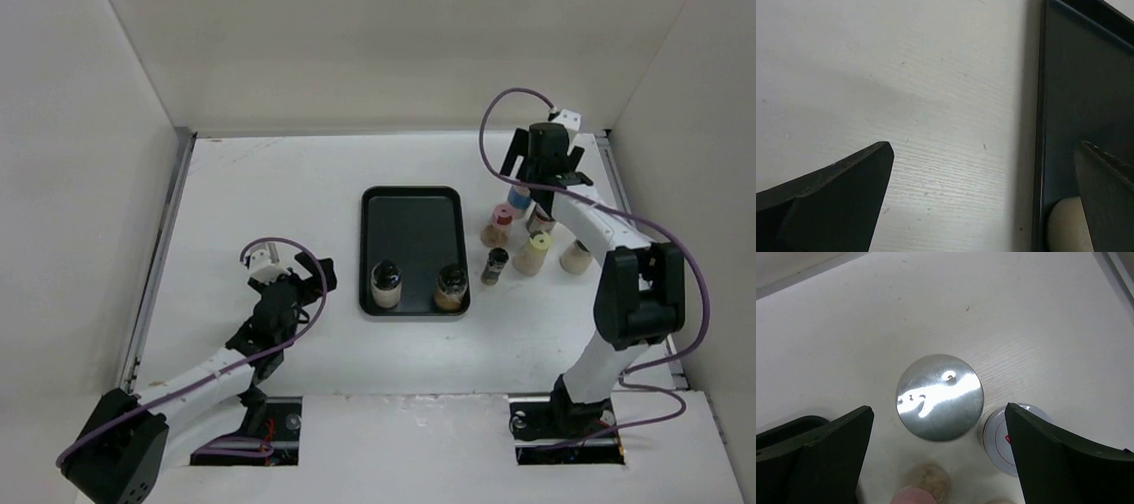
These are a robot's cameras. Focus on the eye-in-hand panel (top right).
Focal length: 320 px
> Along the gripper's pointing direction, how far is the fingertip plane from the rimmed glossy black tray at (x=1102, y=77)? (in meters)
0.200 m.
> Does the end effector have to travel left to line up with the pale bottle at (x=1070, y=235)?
No.
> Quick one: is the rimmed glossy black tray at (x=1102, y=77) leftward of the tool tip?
No.
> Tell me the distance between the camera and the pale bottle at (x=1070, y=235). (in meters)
0.251 m.
